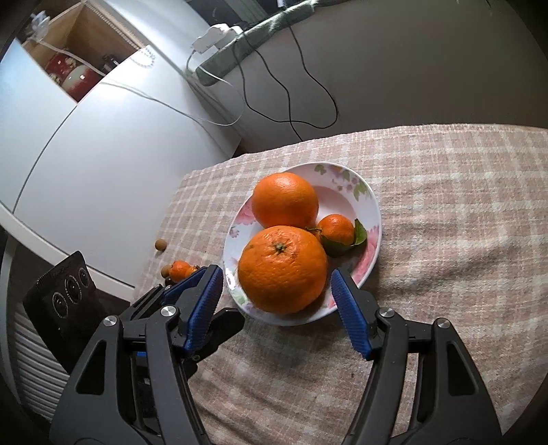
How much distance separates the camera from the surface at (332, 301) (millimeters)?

154 millimetres, roughly.

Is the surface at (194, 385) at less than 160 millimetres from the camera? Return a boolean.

false

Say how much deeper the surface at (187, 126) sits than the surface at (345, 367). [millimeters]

The surface at (187, 126) sits 443 millimetres further back.

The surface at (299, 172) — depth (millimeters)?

I'd estimate 248 millimetres.

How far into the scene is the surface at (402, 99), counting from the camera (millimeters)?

Its depth is about 411 millimetres.

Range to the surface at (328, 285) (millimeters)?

That's 172 millimetres.

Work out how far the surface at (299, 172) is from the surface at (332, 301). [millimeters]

I get 154 millimetres.

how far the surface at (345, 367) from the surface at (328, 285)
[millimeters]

Looks like 77 millimetres.

